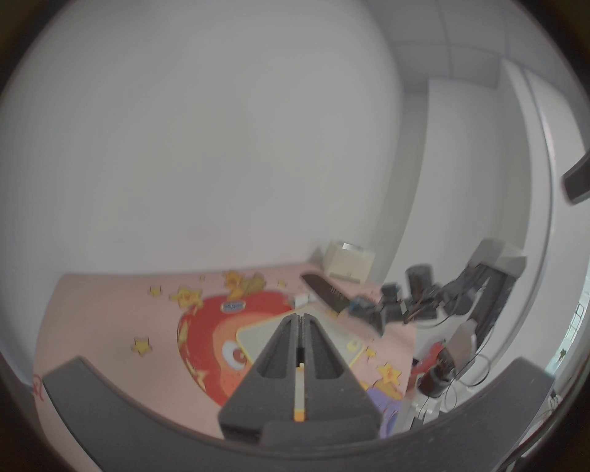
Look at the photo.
Who is nearer to the camera, the point at [390, 350] or the point at [371, 185]?
The point at [390, 350]
The point at [390, 350] and the point at [426, 226]: distance?
1094 millimetres
What's the camera depth reading for the point at [336, 182]?
789 millimetres
Between the point at [388, 224] and the point at [336, 182], what's the distance?
800 millimetres
